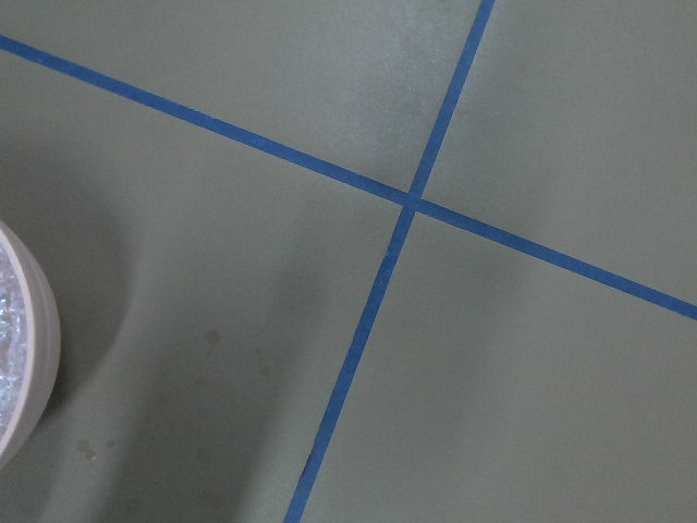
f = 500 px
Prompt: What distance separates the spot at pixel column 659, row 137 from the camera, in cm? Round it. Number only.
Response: 39

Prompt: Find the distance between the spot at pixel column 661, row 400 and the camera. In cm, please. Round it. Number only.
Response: 36

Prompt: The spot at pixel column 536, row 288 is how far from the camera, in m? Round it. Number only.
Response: 0.37

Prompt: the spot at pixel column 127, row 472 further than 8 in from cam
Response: yes

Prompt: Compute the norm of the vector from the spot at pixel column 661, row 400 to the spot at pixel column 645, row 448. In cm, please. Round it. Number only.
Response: 4

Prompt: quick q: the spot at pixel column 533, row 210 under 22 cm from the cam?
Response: no

